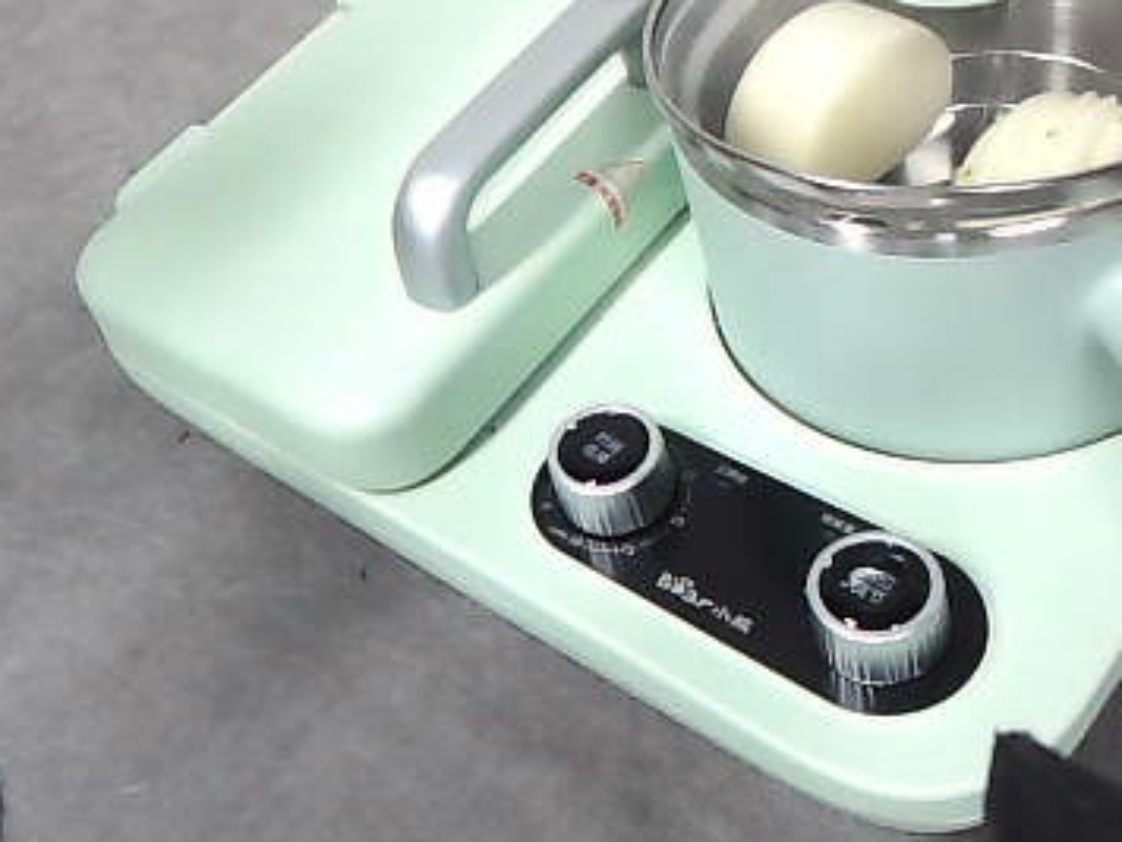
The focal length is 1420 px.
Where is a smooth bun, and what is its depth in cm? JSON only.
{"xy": [836, 83], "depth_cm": 39.4}
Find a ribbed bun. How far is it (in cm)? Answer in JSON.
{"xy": [1057, 143], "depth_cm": 35.9}
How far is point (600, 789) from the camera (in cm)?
41.0
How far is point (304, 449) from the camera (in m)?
0.426
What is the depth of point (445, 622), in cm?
45.9
